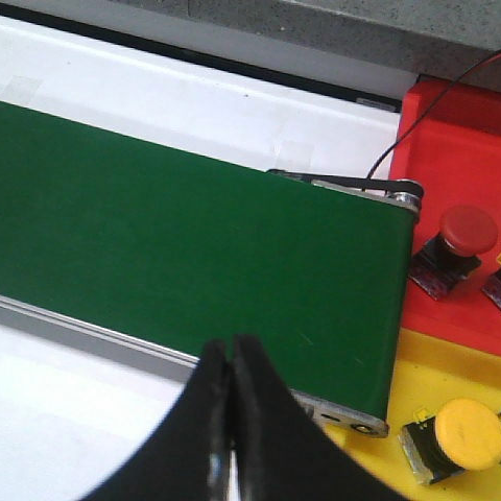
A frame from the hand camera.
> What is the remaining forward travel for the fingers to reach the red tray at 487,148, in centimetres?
38.2 cm in the pointing direction.
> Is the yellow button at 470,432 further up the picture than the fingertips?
No.
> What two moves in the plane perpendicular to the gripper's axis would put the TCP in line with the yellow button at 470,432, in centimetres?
Shift 12.8 cm to the right and 12.6 cm down.
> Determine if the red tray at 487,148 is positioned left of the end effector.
No.
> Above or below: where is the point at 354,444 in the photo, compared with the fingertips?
The point at 354,444 appears below the fingertips in the photo.
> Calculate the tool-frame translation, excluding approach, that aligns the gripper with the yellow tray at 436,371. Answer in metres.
In gripper coordinates, pointing the fingers straight at the yellow tray at 436,371 calls for a shift of 0.146 m to the right and 0.148 m down.
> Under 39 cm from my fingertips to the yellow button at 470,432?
Yes.
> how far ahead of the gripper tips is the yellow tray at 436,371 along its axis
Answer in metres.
About 0.218 m, forward only.
